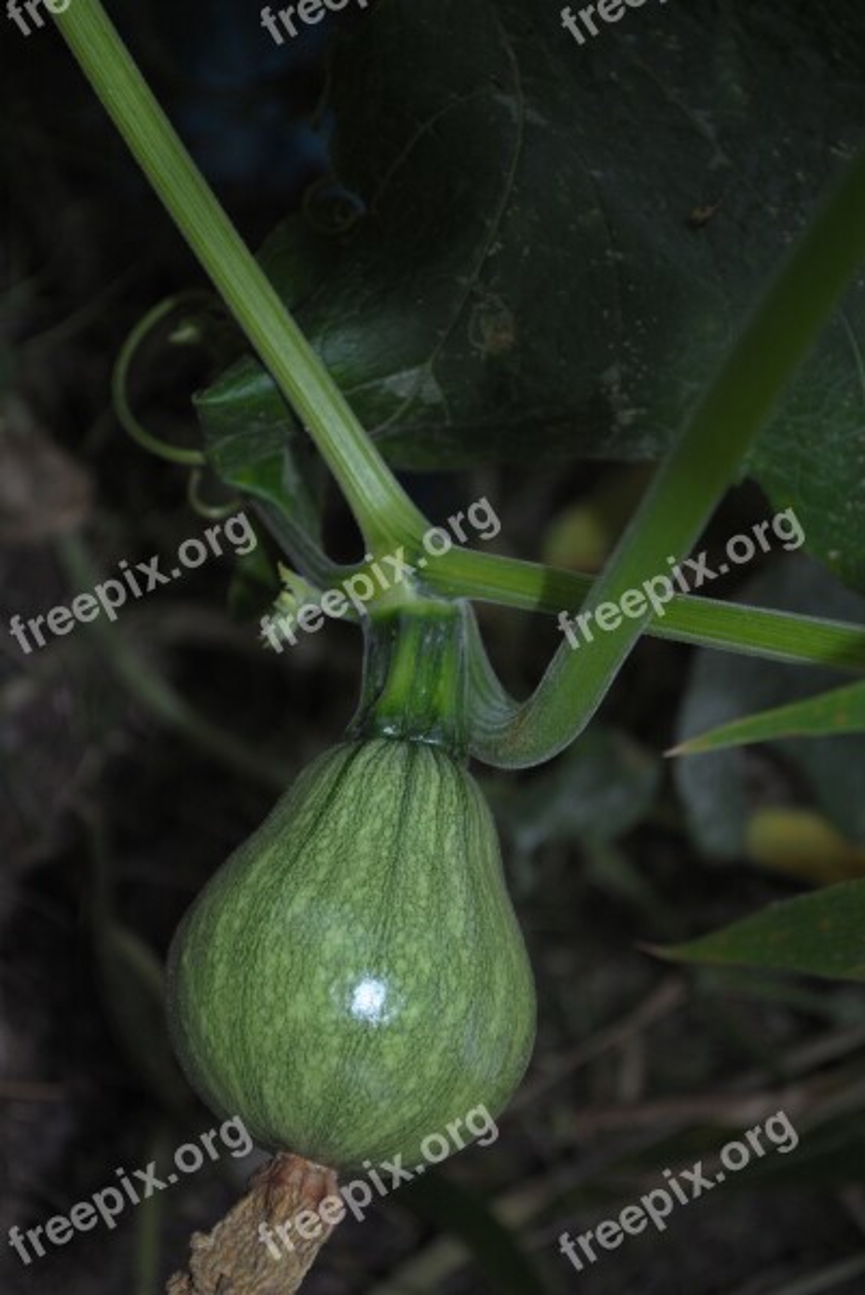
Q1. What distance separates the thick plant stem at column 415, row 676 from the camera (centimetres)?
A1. 59.1 cm

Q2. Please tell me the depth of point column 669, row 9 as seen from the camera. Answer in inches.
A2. 24.8 in

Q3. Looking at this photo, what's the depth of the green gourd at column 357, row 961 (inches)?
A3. 21.7 in

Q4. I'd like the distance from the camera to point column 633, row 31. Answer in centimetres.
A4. 63.1 cm

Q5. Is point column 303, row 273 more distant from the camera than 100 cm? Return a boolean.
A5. False

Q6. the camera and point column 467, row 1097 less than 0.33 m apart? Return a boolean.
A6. False

